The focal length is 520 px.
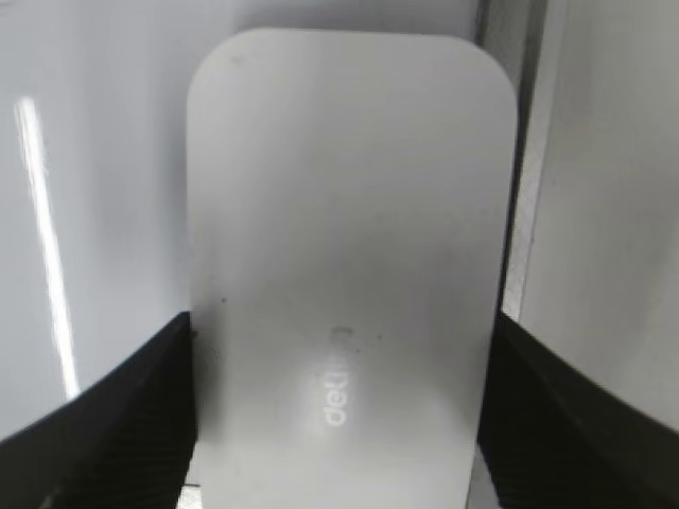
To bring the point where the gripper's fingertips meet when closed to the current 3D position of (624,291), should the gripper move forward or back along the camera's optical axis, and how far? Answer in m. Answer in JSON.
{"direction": "forward", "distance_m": 0.022}

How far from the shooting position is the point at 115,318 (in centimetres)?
14.6

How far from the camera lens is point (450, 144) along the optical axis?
98 mm

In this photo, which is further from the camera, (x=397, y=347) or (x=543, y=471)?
(x=397, y=347)

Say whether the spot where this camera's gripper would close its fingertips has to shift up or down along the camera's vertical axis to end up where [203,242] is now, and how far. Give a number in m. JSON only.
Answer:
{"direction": "up", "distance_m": 0.024}

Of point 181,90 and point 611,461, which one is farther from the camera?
point 181,90

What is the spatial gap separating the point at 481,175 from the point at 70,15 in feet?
0.329

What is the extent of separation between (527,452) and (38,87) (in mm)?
133

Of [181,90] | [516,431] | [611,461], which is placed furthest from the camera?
[181,90]

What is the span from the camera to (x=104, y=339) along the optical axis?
0.148 metres

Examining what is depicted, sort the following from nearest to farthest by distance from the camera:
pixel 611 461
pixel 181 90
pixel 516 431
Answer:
pixel 611 461 → pixel 516 431 → pixel 181 90

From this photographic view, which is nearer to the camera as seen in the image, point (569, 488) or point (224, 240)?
point (569, 488)

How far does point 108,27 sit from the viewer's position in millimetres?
122

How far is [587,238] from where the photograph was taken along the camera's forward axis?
139 mm

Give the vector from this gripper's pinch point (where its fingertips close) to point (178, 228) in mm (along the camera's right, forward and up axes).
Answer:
(-41, 15, 27)

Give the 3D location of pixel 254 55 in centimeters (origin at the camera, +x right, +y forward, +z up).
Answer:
(-1.6, 9.7, 3.3)

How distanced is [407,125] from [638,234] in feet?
0.260

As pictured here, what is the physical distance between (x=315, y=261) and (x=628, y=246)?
3.50 inches

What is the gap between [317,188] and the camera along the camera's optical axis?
0.100 meters

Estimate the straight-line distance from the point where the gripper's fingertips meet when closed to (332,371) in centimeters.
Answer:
1.4

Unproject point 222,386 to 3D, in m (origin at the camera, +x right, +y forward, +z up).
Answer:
(-0.025, 0.109, -0.032)

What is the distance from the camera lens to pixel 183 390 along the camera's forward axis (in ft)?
0.325

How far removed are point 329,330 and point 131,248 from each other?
65 millimetres

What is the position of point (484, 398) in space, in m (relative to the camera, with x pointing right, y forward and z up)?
(0.029, 0.108, -0.034)

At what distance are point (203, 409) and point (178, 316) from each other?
20 millimetres

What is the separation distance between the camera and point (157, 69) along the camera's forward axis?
0.124 m

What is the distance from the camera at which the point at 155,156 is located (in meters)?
0.131
